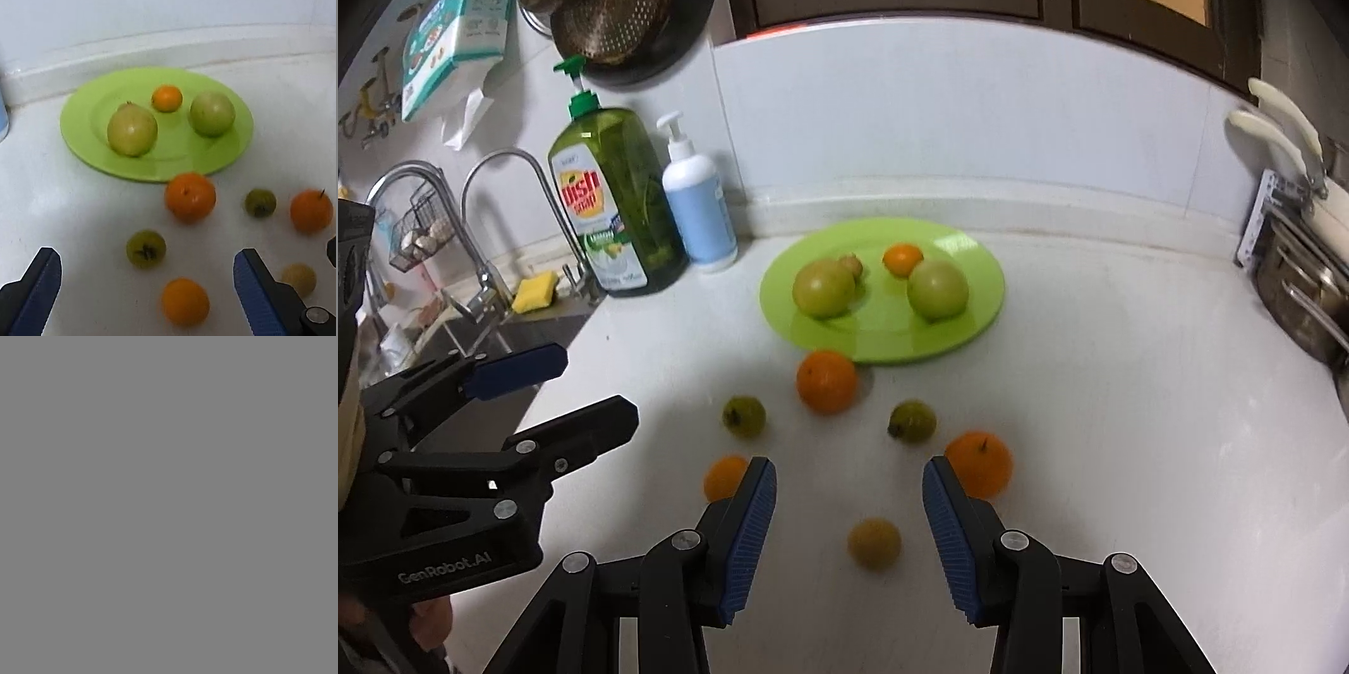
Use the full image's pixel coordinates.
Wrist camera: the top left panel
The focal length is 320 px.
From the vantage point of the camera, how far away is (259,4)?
0.48 m

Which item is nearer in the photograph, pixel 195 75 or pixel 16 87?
pixel 16 87

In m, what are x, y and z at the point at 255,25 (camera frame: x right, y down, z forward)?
(0.159, -0.254, 0.507)

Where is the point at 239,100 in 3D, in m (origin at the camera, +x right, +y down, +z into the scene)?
(0.091, -0.084, 0.384)

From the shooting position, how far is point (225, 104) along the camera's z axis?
0.33 metres

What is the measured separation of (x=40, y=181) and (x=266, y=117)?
0.29 m

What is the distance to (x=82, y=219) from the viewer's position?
0.27 m

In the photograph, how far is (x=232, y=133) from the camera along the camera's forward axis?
13.42 inches

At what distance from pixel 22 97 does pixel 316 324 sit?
1.378ft

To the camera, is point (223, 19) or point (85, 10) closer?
point (85, 10)

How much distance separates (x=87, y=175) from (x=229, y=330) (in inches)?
7.73

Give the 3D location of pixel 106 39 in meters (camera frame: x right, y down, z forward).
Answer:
(-0.084, -0.180, 0.407)

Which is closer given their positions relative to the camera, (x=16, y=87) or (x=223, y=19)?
(x=16, y=87)

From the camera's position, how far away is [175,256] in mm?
245

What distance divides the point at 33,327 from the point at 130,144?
0.23 metres

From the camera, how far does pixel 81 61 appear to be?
400 mm

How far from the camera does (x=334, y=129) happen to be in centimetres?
39.4

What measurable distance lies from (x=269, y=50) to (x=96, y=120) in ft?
1.21

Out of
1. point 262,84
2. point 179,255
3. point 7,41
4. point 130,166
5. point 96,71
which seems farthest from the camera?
point 262,84

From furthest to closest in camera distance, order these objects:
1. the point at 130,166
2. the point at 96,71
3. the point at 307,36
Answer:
the point at 307,36, the point at 96,71, the point at 130,166

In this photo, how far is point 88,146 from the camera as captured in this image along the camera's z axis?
310mm

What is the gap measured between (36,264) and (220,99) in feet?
0.90

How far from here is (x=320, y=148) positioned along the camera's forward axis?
14.15 inches
